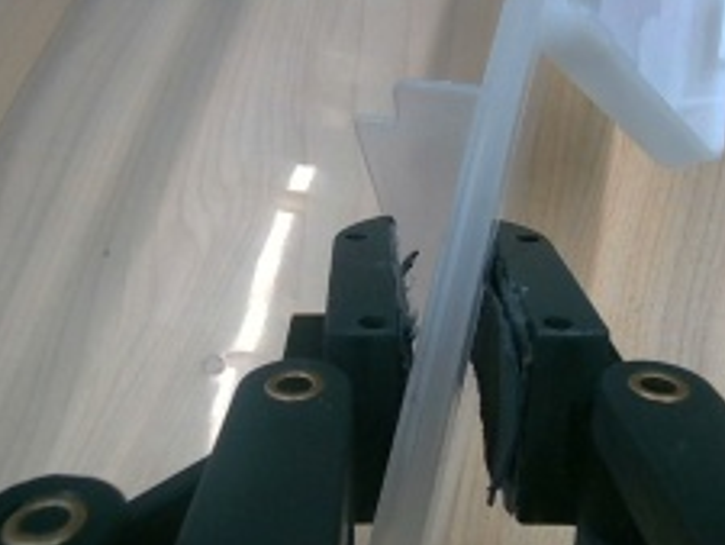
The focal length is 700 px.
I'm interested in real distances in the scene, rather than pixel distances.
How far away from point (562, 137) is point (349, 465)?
157 mm

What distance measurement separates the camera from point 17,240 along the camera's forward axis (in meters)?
0.216

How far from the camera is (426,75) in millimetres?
219

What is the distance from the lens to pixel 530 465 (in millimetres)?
82

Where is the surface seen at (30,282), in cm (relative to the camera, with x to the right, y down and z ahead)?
(-9.7, 0.3, 20.9)

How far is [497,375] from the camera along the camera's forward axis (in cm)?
8.9

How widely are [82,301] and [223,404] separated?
55 mm

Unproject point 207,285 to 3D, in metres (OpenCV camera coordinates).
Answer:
(-0.043, 0.004, 0.199)

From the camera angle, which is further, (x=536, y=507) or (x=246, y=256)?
(x=246, y=256)

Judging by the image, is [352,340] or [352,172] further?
[352,172]

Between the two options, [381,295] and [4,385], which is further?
[4,385]

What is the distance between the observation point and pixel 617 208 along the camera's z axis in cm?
18.8

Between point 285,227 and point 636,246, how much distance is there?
0.318 ft

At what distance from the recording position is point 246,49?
0.236 meters

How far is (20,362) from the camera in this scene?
19.8 centimetres

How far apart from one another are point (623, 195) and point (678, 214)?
15 mm

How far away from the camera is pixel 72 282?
20.6 centimetres

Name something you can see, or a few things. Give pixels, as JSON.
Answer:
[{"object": "white latch", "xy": [668, 14]}]
